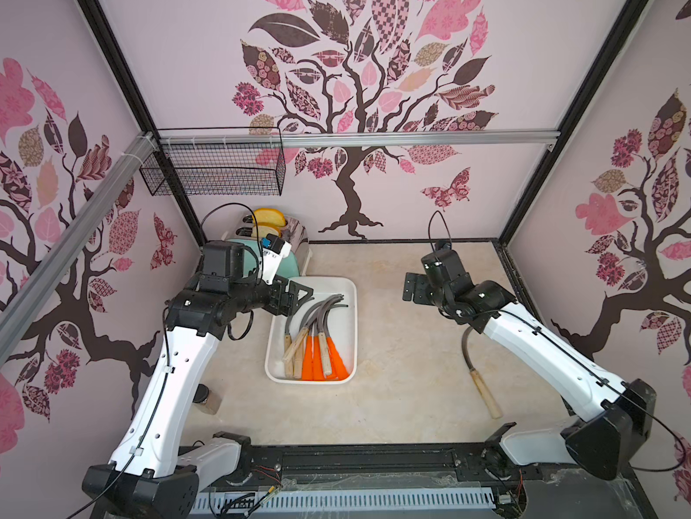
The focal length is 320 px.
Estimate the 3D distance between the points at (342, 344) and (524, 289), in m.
0.711
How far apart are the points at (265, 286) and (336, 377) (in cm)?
41.3
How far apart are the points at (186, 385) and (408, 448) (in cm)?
59.3
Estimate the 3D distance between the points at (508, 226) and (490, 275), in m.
0.223
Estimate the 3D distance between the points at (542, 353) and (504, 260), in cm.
83.5
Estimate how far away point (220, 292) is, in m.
0.517
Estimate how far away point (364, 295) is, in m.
1.092
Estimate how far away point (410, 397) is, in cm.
85.9
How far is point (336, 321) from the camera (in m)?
1.016
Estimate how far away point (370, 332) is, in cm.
99.1
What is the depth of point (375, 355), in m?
0.947
